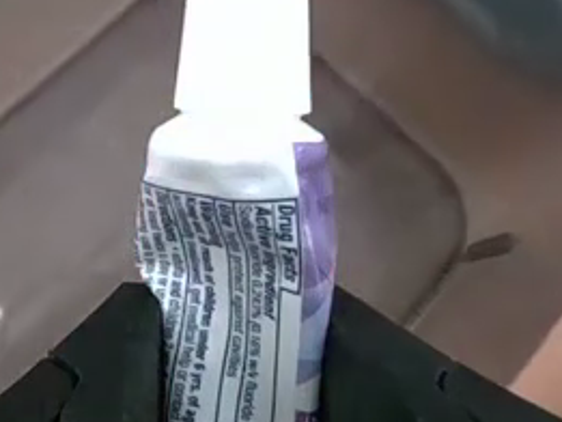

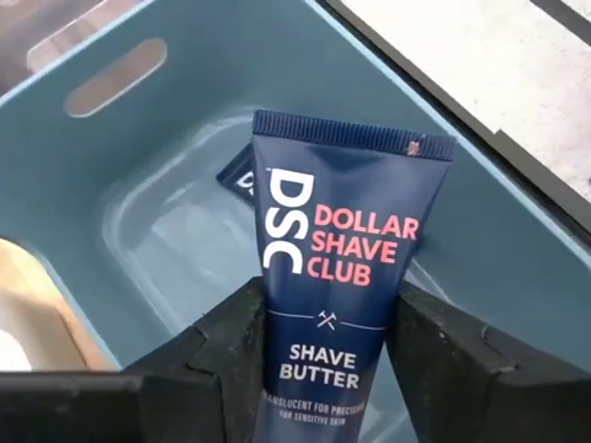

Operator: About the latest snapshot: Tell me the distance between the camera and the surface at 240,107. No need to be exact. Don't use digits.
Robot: Twenty-six centimetres
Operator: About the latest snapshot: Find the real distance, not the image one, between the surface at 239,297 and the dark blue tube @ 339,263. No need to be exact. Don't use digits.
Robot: Two centimetres
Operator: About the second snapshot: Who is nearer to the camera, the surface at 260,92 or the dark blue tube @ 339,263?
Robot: The dark blue tube @ 339,263
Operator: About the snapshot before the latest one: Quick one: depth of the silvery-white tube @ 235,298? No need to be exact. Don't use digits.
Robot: Nine centimetres
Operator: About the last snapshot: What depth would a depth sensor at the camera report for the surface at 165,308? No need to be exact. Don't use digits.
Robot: Twenty-three centimetres
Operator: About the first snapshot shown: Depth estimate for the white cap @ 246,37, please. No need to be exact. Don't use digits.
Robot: Nine centimetres
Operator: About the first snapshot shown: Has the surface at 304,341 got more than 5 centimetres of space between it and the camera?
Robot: Yes
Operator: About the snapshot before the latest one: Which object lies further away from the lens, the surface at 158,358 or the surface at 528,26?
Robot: The surface at 528,26
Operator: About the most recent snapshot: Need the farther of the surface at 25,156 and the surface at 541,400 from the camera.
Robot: The surface at 25,156
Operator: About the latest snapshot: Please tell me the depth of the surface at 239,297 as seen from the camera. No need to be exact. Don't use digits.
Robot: Nine centimetres
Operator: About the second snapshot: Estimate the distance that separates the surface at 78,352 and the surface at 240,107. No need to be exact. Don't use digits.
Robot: Eighteen centimetres
